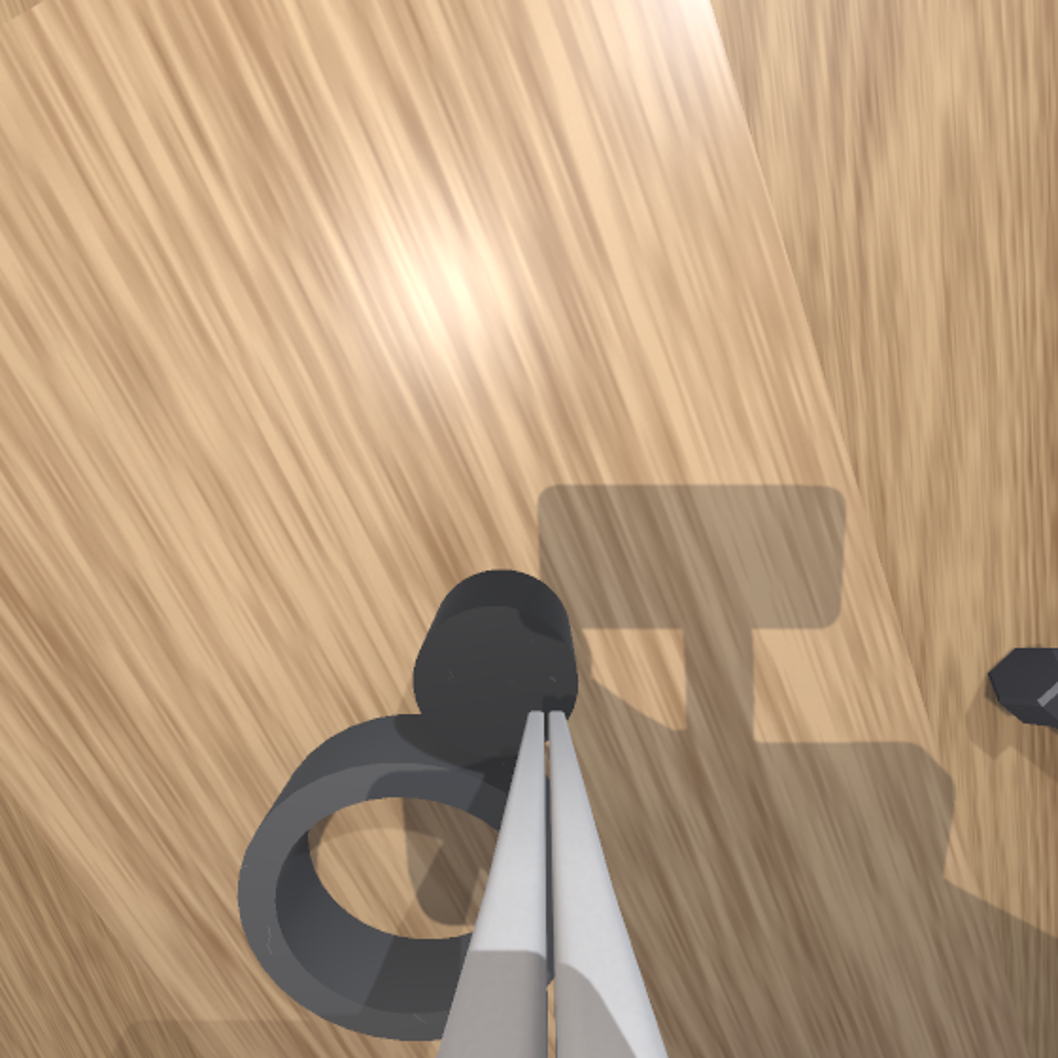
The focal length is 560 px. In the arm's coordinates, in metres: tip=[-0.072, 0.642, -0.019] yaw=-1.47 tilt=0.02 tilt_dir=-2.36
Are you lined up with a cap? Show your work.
Cap: at (495, 662)
Spot straight below the gripper: (545, 691)
Offset right in the image ≈ -0.012 m
Offset up in the image ≈ 0.008 m
Image right, in the arm's axes = (cos(yaw), sin(yaw)) = (cos(-1.47), sin(-1.47)) = (0.101, -0.995)
Image up, in the arm's axes = (-sin(yaw), cos(yaw)) = (0.995, 0.101)
Move = offset right * image right + offset up * image up = -0.012 * (0.101, -0.995) + 0.008 * (0.995, 0.101) = (0.007, 0.013) m
Goal = tip + move = (-0.072, 0.642) + (0.007, 0.013) = (-0.065, 0.655) m
Length of the move = sqrt(0.007^2 + 0.013^2) = 0.015 m
Lined up (within 0.02 m)? 0.015 < 0.02, so yes
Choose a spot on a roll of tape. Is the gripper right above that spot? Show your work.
Roll of tape: at (322, 932)
Spot straight below the gripper: (545, 691)
Offset right in the image ≈ -0.073 m
Offset up in the image ≈ -0.093 m
Image right, in the arm's axes = (cos(yaw), sin(yaw)) = (cos(-1.47), sin(-1.47)) = (0.101, -0.995)
Image up, in the arm's axes = (-sin(yaw), cos(yaw)) = (0.995, 0.101)
Move = offset right * image right + offset up * image up = -0.073 * (0.101, -0.995) + (-0.093) * (0.995, 0.101) = (-0.100, 0.063) m
Goal = tip + move = (-0.072, 0.642) + (-0.100, 0.063) = (-0.172, 0.705) m
Length of the move = sqrt((-0.100)^2 + 0.063^2) = 0.118 m
Lined up (within 0.02 m)? 0.118 >= 0.02, so no
